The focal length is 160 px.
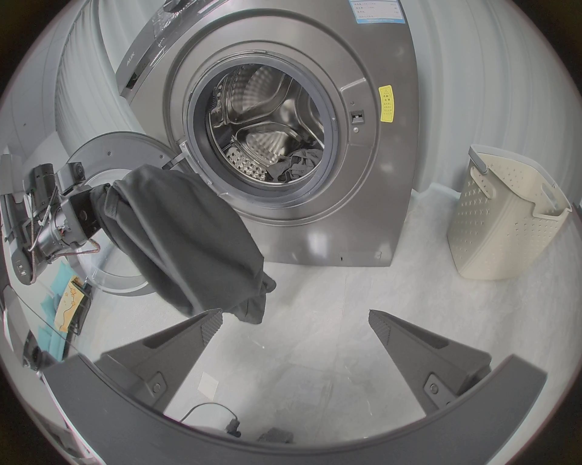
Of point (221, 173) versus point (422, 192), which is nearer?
point (221, 173)

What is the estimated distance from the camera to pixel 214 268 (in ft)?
0.680

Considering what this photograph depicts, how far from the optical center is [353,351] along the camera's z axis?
1.202 ft

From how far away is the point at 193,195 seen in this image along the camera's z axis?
0.180 meters

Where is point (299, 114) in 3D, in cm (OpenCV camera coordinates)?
(2.6, -38.7, 44.2)

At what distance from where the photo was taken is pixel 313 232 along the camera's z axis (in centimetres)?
43.6

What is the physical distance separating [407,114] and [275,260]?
0.606 meters

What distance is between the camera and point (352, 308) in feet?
1.487

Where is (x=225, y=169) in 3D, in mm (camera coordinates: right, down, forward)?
(-182, -173, 395)

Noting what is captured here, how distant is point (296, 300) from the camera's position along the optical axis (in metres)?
0.531

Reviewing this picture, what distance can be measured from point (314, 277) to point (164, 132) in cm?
64.3

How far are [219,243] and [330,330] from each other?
1.390ft

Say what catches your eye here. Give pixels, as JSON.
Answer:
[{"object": "floor", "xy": [211, 415]}]

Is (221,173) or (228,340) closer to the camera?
(221,173)

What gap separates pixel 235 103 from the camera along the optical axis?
47.0 cm

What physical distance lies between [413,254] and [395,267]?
0.309ft

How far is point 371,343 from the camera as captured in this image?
14.36 inches

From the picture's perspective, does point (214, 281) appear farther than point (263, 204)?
No
